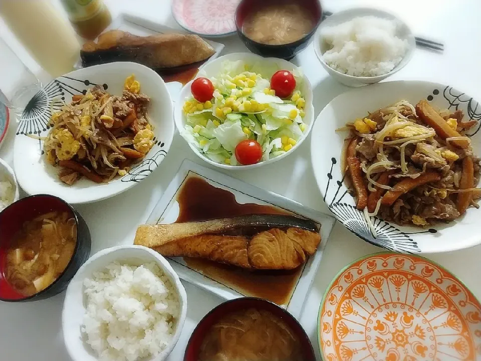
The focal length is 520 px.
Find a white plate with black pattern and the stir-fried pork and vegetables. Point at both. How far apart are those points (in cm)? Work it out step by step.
White plate with black pattern: pixel (61, 95), depth: about 67.3 cm
Stir-fried pork and vegetables: pixel (99, 134), depth: about 63.2 cm
Difference in the image plane: about 8.1 cm
Depth difference = 67.3 - 63.2 = 4.1 cm
Distance = sqrt(difference in the image plane^2 + depth difference^2) = sqrt(8.1^2 + 4.1^2) = 9.1 cm
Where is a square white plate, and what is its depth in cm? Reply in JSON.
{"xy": [242, 197], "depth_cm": 60.2}
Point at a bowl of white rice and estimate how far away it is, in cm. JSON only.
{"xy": [364, 46], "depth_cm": 62.1}
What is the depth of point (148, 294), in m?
0.516
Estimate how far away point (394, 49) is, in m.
0.619
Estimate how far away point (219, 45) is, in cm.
71.7
